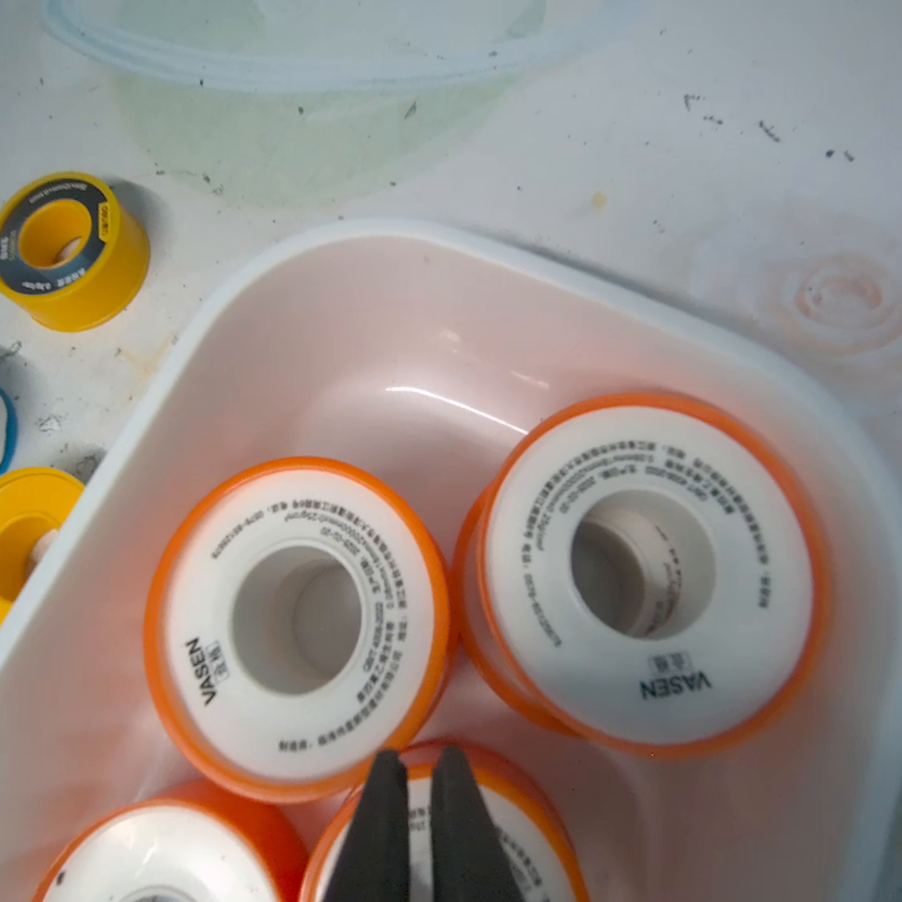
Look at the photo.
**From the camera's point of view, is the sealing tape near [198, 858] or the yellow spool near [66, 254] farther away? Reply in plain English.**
Between the yellow spool near [66, 254] and the sealing tape near [198, 858], the one lying at greater depth is the yellow spool.

